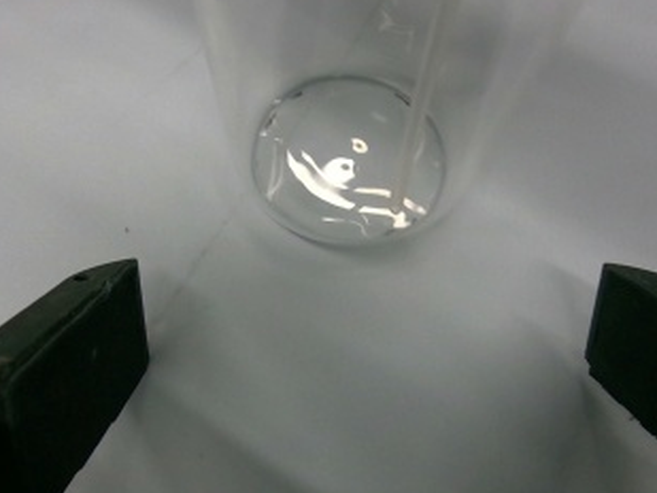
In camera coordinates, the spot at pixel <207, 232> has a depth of 10.7 cm.
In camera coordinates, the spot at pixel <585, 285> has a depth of 10.8 cm.
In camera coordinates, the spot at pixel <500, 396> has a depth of 9.7 cm.
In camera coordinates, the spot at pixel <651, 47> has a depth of 14.0 cm.
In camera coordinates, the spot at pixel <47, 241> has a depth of 10.4 cm.
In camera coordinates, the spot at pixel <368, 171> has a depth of 11.6 cm.
